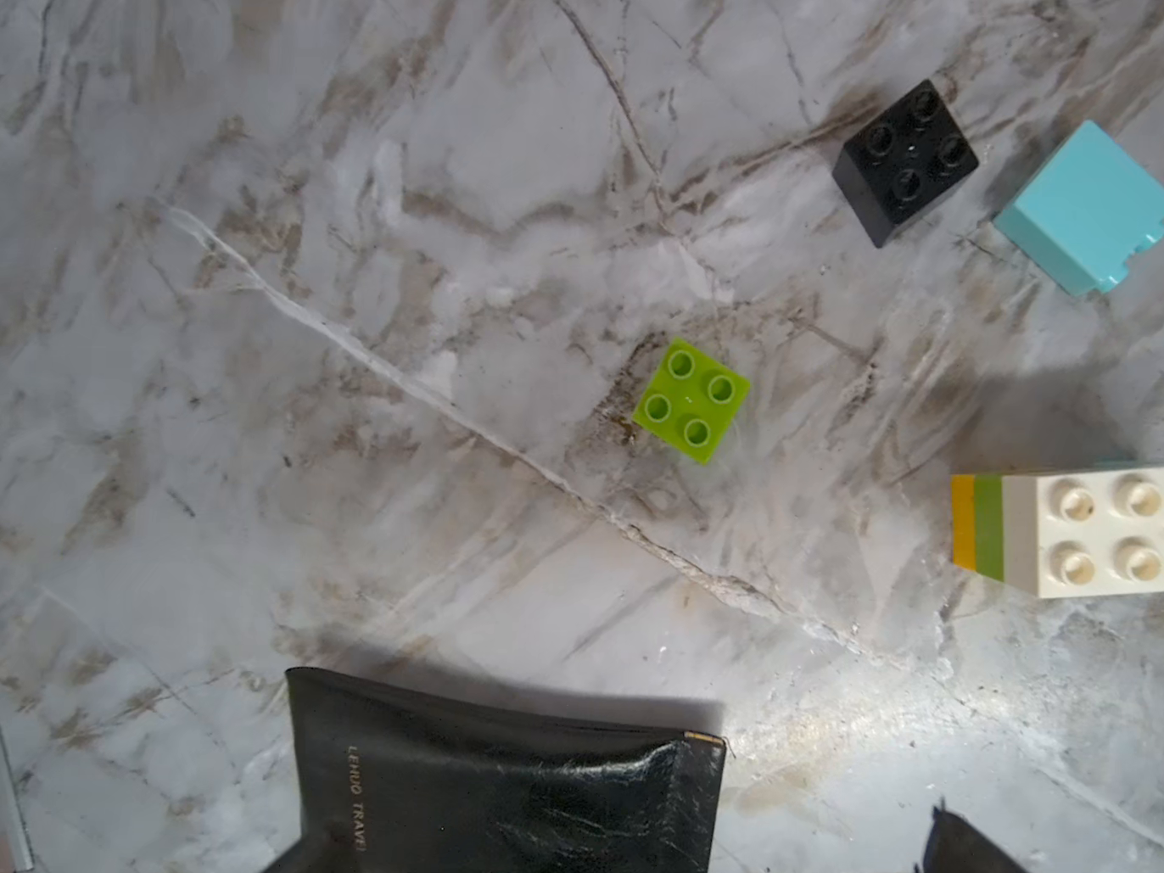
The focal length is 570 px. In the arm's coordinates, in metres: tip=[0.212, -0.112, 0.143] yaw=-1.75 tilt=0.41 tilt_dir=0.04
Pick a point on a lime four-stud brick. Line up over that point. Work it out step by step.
Lime four-stud brick: pixel (691, 402)
Spot straight below the gripper: (671, 633)
Offset right in the picture ≈ 0.007 m
Offset up in the picture ≈ 0.083 m
Picture right, in the arm's axes = (cos(yaw), sin(yaw)) = (cos(-1.75), sin(-1.75)) = (-0.178, -0.984)
Picture up, in the arm's axes = (-sin(yaw), cos(yaw)) = (0.984, -0.178)
Move = offset right × picture right + offset up × picture up = 0.007 × (-0.178, -0.984) + 0.083 × (0.984, -0.178) = (0.080, -0.022) m
New position = tip + move = (0.212, -0.112) + (0.080, -0.022) = (0.292, -0.134) m
Distance to move = √(0.080² + (-0.022)²) = 0.083 m
Lined up before moving (within 0.02 m)? 0.083 ≥ 0.02, so no
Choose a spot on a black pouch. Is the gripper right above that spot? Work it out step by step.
Black pouch: pixel (521, 832)
Spot straight below the gripper: (671, 633)
Offset right in the picture ≈ -0.058 m
Offset up in the picture ≈ -0.072 m
Picture right, in the arm's axes = (cos(yaw), sin(yaw)) = (cos(-1.75), sin(-1.75)) = (-0.178, -0.984)
Picture up, in the arm's axes = (-sin(yaw), cos(yaw)) = (0.984, -0.178)
Move = offset right × picture right + offset up × picture up = -0.058 × (-0.178, -0.984) + (-0.072) × (0.984, -0.178) = (-0.061, 0.070) m
New position = tip + move = (0.212, -0.112) + (-0.061, 0.070) = (0.151, -0.042) m
Distance to move = √((-0.061)² + 0.070²) = 0.093 m
Lined up (within 0.02 m)? 0.093 ≥ 0.02, so no
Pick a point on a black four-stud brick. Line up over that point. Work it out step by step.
Black four-stud brick: pixel (904, 159)
Spot straight below the gripper: (671, 633)
Offset right in the picture ≈ 0.077 m
Offset up in the picture ≈ 0.155 m
Picture right, in the arm's axes = (cos(yaw), sin(yaw)) = (cos(-1.75), sin(-1.75)) = (-0.178, -0.984)
Picture up, in the arm's axes = (-sin(yaw), cos(yaw)) = (0.984, -0.178)
Move = offset right × picture right + offset up × picture up = 0.077 × (-0.178, -0.984) + 0.155 × (0.984, -0.178) = (0.139, -0.103) m
New position = tip + move = (0.212, -0.112) + (0.139, -0.103) = (0.351, -0.215) m
Distance to move = √(0.139² + (-0.103)²) = 0.173 m
Lined up before moving (within 0.02 m)? 0.173 ≥ 0.02, so no
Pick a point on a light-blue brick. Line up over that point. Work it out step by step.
Light-blue brick: pixel (1085, 210)
Spot straight below the gripper: (671, 633)
Offset right in the picture ≈ 0.135 m
Offset up in the picture ≈ 0.138 m
Picture right, in the arm's axes = (cos(yaw), sin(yaw)) = (cos(-1.75), sin(-1.75)) = (-0.178, -0.984)
Picture up, in the arm's axes = (-sin(yaw), cos(yaw)) = (0.984, -0.178)
Move = offset right × picture right + offset up × picture up = 0.135 × (-0.178, -0.984) + 0.138 × (0.984, -0.178) = (0.112, -0.157) m
New position = tip + move = (0.212, -0.112) + (0.112, -0.157) = (0.324, -0.269) m
Distance to move = √(0.112² + (-0.157)²) = 0.193 m
Lined up before moving (within 0.02 m)? 0.193 ≥ 0.02, so no
